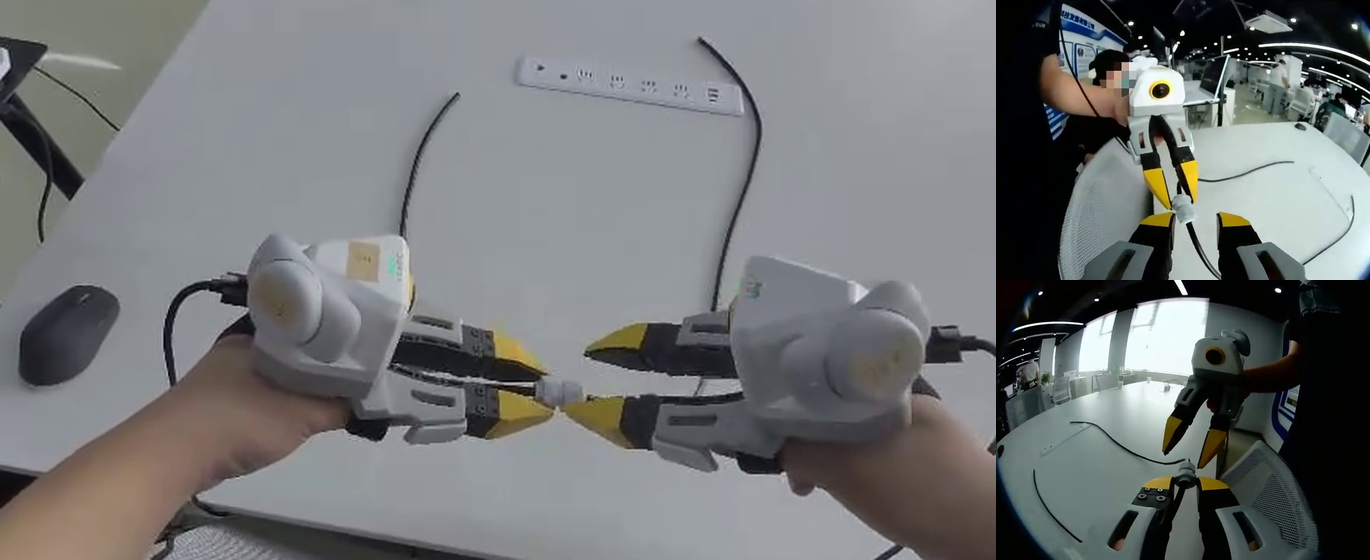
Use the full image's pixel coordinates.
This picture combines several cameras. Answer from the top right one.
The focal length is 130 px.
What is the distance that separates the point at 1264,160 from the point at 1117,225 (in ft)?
1.65

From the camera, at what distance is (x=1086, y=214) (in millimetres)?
164

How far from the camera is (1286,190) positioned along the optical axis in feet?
0.94

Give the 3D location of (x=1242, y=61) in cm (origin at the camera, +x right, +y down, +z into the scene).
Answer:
(243.3, -335.6, 446.0)

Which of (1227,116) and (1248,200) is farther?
(1227,116)

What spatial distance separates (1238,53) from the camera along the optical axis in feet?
14.36

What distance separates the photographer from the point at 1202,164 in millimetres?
441

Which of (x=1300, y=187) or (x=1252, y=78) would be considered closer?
(x=1300, y=187)

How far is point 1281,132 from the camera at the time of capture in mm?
613

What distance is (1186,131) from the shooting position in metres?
0.18

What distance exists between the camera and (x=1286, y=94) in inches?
94.83

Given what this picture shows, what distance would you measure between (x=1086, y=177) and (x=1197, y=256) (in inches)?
10.87

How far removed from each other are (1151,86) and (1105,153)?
0.778 ft

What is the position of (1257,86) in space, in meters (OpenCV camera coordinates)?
(2.541, -1.935, 3.832)

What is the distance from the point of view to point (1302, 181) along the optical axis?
0.977 ft

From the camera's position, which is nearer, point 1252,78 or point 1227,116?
point 1227,116

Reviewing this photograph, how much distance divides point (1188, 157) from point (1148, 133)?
0.199 feet
